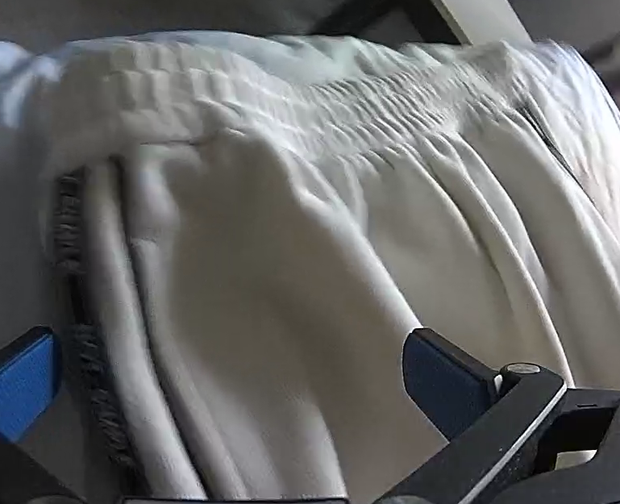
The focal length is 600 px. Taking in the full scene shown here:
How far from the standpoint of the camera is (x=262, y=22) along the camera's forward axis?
1.37 metres

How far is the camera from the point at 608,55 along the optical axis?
1112 mm

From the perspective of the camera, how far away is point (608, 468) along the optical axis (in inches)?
2.76

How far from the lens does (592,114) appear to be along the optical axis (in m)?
0.59

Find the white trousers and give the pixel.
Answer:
(310, 243)

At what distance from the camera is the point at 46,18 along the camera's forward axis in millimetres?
969

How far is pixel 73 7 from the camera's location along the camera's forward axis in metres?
1.02

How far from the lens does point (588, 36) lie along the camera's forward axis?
168.5cm
